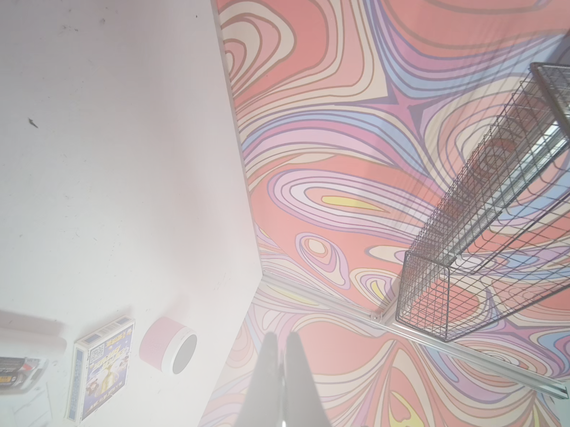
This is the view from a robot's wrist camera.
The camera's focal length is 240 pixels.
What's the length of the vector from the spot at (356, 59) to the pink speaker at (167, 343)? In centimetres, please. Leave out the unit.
46.6
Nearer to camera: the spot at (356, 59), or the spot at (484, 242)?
spot at (356, 59)
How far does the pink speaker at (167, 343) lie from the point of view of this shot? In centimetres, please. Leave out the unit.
34.4
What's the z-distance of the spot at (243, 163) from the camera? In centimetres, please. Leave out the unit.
53.6
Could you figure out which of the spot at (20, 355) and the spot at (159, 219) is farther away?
spot at (159, 219)
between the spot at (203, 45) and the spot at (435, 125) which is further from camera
spot at (435, 125)
